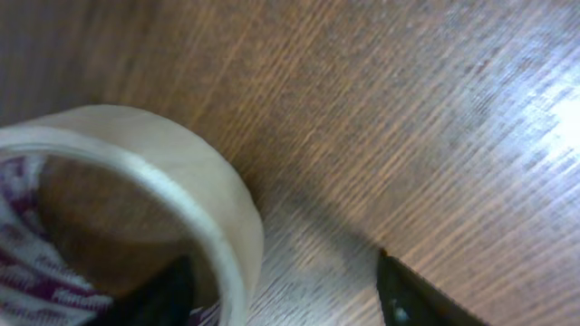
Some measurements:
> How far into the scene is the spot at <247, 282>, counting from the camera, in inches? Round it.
3
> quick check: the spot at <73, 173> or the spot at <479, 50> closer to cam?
spot at <479, 50>
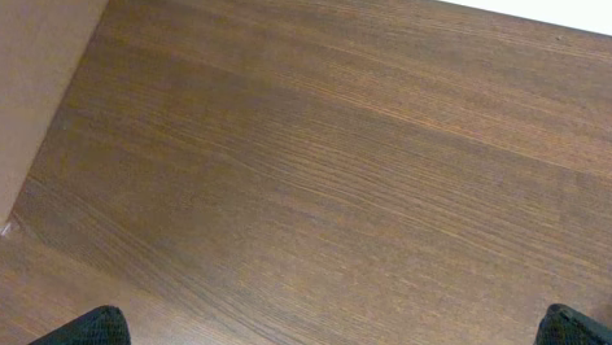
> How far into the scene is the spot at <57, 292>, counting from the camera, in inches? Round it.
21
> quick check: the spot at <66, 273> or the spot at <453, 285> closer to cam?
spot at <453, 285>
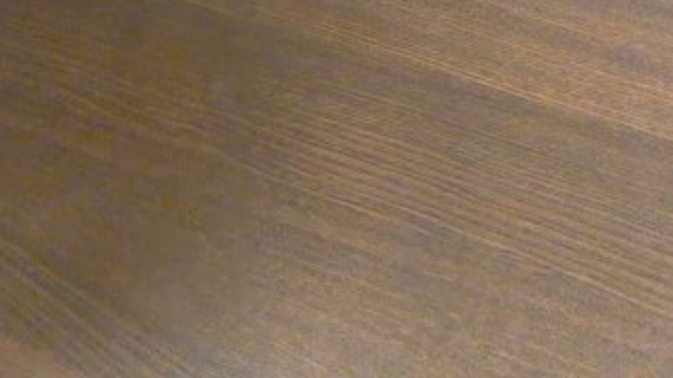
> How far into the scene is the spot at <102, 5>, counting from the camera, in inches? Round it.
22
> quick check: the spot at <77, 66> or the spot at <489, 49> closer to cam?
spot at <489, 49>
